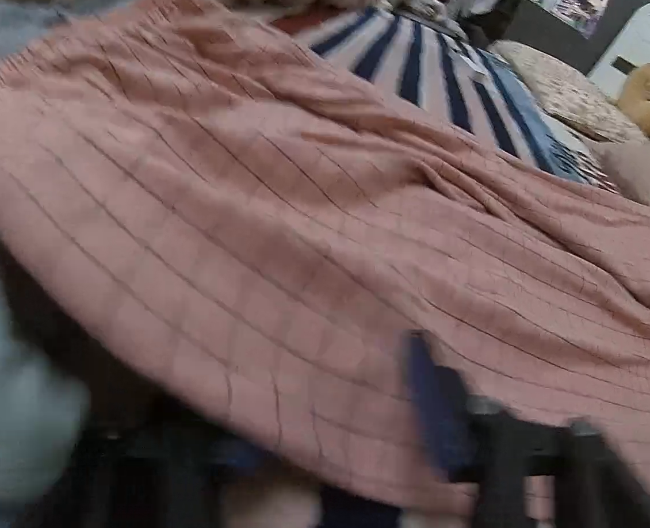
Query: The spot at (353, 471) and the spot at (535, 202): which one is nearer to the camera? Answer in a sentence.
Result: The nearer to the camera, of the spot at (353, 471) and the spot at (535, 202), is the spot at (353, 471).
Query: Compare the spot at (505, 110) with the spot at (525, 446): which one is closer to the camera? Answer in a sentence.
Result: The spot at (505, 110) and the spot at (525, 446) differ in depth, and the closer of them is the spot at (525, 446).
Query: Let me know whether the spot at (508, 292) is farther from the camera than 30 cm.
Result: nope
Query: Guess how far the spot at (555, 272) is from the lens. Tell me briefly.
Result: The spot at (555, 272) sits 21.7 cm from the camera.
